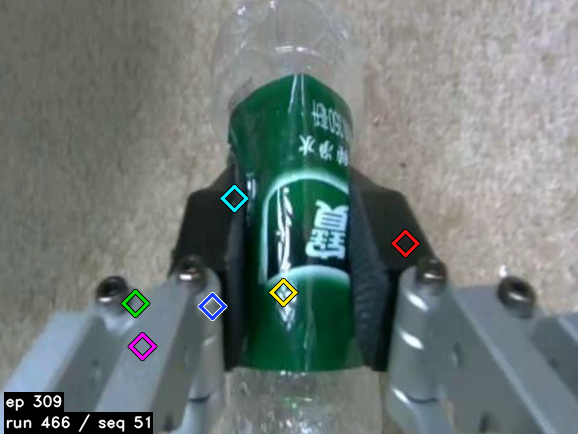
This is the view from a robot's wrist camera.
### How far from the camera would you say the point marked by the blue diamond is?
approximately 8.2 cm

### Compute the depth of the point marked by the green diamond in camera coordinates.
approximately 8.1 cm

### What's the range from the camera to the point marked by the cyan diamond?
approximately 10.6 cm

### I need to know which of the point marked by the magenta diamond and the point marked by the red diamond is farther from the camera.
the point marked by the red diamond

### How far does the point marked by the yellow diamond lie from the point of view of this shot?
approximately 10.2 cm

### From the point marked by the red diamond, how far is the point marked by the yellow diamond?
approximately 3.2 cm

